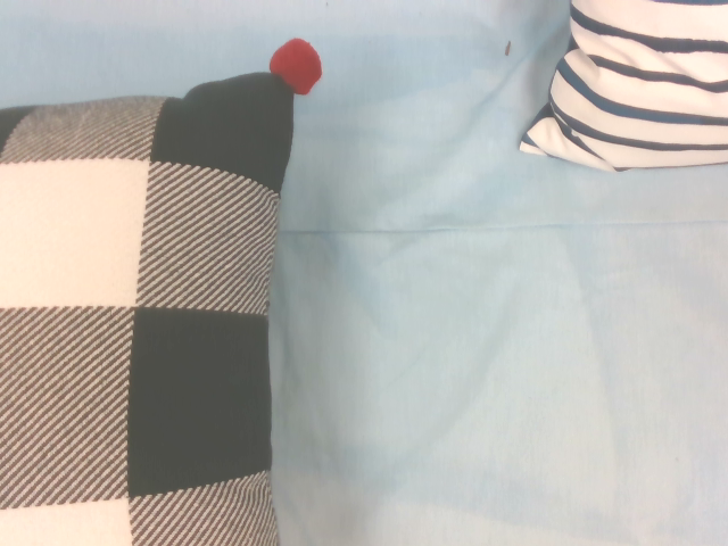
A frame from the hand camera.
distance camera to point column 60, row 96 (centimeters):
40
